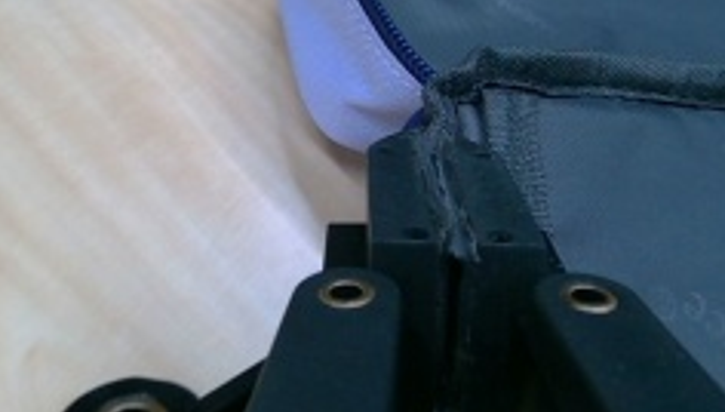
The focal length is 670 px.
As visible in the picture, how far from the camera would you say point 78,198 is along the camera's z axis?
165mm

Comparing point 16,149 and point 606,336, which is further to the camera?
point 16,149

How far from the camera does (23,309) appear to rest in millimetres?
146

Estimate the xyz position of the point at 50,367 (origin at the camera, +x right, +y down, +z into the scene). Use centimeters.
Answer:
(-6.4, 3.3, 13.9)

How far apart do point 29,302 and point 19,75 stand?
0.075 m

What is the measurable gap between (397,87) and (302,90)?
0.038 metres

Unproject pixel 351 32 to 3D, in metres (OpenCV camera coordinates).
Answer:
(-0.003, -0.042, 0.160)

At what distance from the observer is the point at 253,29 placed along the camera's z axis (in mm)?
214

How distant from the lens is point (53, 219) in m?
0.160

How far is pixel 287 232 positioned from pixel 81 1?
0.110 m

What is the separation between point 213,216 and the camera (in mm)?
168

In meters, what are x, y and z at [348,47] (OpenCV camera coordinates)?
(-0.003, -0.039, 0.161)

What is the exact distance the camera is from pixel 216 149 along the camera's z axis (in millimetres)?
181

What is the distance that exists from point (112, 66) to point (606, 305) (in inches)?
6.56

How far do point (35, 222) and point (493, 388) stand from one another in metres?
0.123

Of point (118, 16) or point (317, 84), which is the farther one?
point (118, 16)

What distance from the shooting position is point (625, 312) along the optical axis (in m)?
0.069

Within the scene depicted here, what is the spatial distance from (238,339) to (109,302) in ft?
0.098

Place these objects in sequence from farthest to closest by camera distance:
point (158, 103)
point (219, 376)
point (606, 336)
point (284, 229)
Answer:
1. point (158, 103)
2. point (284, 229)
3. point (219, 376)
4. point (606, 336)

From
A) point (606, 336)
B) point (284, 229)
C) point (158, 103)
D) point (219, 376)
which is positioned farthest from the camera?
point (158, 103)

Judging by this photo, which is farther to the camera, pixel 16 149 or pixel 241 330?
pixel 16 149

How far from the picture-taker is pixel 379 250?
0.260 ft

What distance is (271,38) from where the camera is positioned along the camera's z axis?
0.212 m
